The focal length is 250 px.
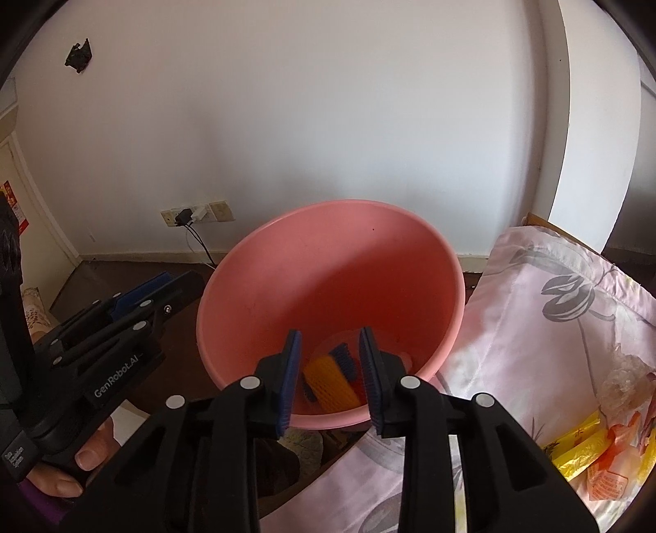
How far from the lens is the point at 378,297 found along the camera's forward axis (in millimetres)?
309

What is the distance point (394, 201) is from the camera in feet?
2.214

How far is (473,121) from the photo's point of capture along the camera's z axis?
0.440 m

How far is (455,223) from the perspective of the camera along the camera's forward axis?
669mm

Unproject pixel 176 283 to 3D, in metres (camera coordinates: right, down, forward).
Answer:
(-0.093, 0.008, 0.132)

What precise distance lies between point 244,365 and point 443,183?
62.2cm

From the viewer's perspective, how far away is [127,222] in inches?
42.57

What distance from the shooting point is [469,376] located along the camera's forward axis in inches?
5.60

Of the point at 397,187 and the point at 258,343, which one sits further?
the point at 397,187

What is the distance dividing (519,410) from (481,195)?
61.6 centimetres

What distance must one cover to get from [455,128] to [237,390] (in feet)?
2.083

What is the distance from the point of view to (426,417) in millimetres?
60

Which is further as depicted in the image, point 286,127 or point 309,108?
point 286,127

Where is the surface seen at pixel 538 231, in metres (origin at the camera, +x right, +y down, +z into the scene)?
(0.233, -0.044, 0.207)

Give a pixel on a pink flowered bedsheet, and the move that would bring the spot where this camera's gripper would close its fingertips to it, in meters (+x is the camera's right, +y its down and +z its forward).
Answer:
(533, 328), offset (0.167, 0.012, 0.024)

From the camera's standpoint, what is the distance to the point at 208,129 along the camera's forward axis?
612 millimetres

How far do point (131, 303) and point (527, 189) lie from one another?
2.650 ft

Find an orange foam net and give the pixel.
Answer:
(328,381)

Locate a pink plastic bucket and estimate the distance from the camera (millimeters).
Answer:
(328, 263), 310 millimeters

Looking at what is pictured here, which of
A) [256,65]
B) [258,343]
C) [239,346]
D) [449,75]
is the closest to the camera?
[239,346]
